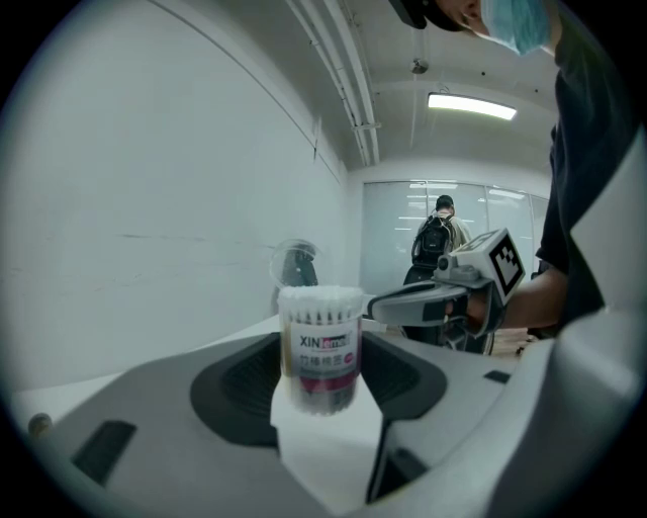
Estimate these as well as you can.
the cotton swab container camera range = 0.07 metres
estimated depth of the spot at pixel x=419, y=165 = 2.21 metres
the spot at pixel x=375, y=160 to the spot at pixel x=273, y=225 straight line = 2.41 metres
